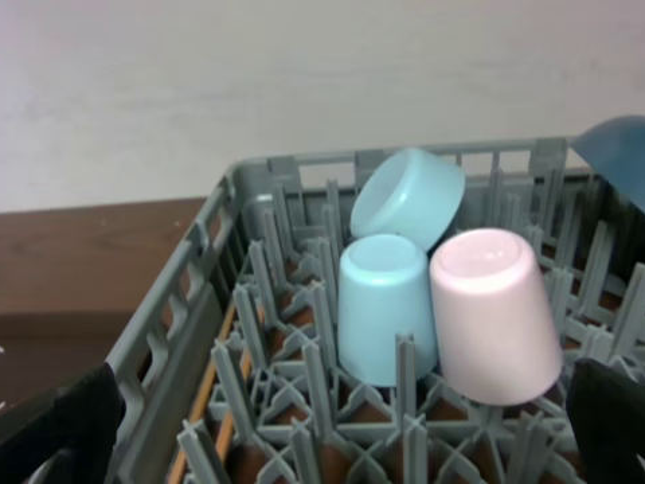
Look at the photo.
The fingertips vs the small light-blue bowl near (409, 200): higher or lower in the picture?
lower
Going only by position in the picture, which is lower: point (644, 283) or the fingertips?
the fingertips
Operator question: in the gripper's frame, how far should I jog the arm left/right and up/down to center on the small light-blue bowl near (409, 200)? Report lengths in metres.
0.049 metres right; 0.046 metres down
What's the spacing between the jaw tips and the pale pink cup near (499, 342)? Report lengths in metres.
0.161 metres
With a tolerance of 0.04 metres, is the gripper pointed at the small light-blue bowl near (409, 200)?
no
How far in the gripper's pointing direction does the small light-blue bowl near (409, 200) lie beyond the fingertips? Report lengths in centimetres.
26.0 centimetres
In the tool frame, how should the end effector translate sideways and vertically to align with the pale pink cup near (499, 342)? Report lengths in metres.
0.081 metres right; 0.075 metres down
